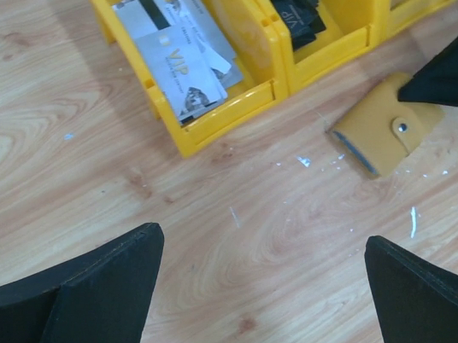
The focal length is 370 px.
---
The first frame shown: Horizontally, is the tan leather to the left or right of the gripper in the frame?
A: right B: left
A
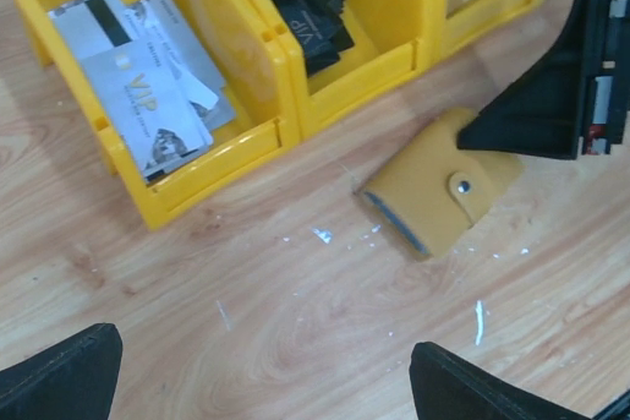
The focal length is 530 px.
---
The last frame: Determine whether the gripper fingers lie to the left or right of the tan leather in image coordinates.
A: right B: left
B
